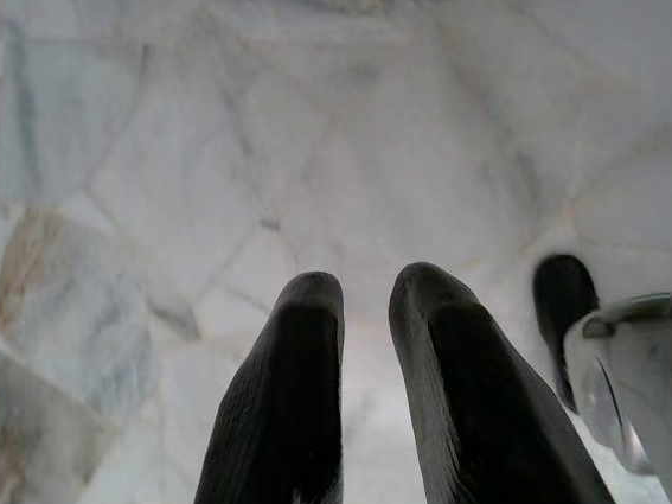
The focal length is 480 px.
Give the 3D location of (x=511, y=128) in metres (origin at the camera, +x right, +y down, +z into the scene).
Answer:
(0.229, -0.161, 0.629)

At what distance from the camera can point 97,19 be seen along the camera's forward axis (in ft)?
2.90

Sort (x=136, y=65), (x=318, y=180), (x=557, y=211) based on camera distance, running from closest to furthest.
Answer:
(x=557, y=211)
(x=318, y=180)
(x=136, y=65)

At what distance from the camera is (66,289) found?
92.0 centimetres

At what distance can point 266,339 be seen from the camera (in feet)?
0.24

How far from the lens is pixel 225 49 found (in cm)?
78.9

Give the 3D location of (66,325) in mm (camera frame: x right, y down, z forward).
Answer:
(-525, 144, 922)

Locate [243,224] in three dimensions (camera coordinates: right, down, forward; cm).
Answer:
(-15.1, -4.4, 78.0)

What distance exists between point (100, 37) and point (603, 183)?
88.2 cm

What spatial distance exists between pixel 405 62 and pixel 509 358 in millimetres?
672

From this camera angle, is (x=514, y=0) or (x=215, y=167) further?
(x=215, y=167)

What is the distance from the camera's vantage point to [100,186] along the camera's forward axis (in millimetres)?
888

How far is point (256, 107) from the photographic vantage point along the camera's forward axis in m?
0.77

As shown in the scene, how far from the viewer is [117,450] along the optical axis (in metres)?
0.89

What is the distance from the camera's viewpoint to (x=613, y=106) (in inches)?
23.19

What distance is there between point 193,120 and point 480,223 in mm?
504

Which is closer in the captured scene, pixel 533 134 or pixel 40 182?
pixel 533 134

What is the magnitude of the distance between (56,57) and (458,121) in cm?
78.2

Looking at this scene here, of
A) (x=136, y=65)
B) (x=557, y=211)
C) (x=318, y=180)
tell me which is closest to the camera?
(x=557, y=211)

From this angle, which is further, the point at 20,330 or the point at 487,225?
the point at 20,330

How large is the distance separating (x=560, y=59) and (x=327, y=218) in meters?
0.37

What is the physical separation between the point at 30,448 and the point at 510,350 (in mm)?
1179

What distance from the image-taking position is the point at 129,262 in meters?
0.87
